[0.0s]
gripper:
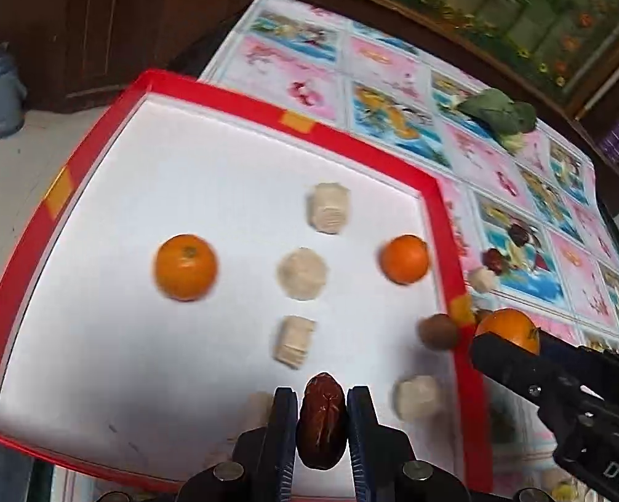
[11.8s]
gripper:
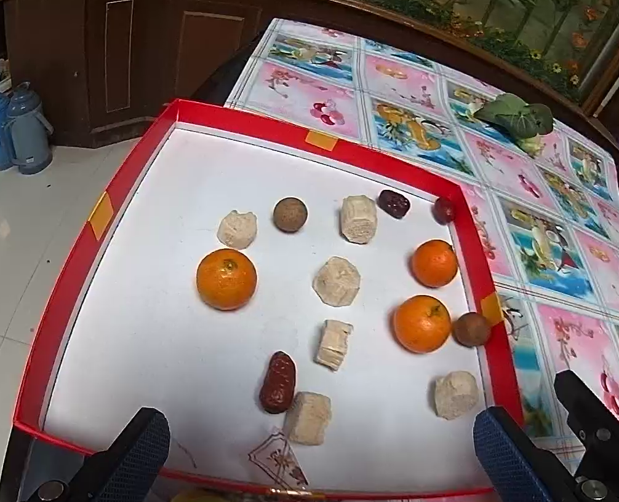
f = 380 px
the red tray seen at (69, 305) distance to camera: 17 cm.
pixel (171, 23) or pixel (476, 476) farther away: Pixel (171, 23).
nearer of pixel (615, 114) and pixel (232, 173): Pixel (232, 173).
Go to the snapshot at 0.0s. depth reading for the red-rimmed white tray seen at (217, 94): 28 cm.
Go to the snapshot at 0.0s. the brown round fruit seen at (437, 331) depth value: 24 cm.
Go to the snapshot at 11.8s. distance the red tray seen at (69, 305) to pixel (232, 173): 16 cm.
